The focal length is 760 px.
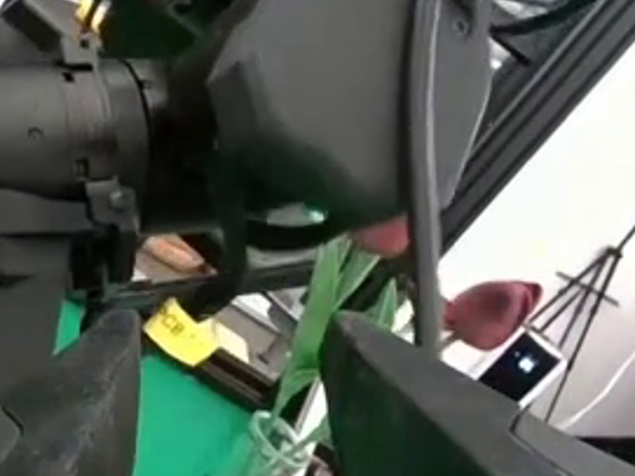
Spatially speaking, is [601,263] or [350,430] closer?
[350,430]

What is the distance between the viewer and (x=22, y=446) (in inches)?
2.47

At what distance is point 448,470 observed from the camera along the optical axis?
0.238 ft

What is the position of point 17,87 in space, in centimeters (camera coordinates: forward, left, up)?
(18.8, 7.8, 3.9)

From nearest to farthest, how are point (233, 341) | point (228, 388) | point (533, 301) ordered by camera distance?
point (533, 301) < point (228, 388) < point (233, 341)

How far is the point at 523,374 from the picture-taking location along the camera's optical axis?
83.94 inches

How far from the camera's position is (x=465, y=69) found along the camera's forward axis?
17.0cm

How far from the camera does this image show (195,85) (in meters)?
0.20

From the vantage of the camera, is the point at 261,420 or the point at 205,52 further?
the point at 261,420

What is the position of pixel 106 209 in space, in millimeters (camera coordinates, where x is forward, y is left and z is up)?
(197, 56, 7)

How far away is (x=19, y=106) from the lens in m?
0.19

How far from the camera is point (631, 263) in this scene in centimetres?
365.8

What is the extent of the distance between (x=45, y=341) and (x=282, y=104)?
3.49 inches

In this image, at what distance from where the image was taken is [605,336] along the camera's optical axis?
3.64 m

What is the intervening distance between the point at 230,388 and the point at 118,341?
2.395ft

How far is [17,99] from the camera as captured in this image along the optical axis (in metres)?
0.19

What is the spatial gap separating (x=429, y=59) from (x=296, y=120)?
0.097 feet

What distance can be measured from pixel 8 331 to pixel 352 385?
122 millimetres

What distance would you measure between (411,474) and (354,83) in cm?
9.7

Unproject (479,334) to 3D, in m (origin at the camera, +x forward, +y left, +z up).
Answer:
(0.392, -0.076, -0.046)

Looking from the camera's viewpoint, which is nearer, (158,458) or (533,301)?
(533,301)

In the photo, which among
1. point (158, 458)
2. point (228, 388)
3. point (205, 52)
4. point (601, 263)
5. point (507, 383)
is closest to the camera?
point (205, 52)
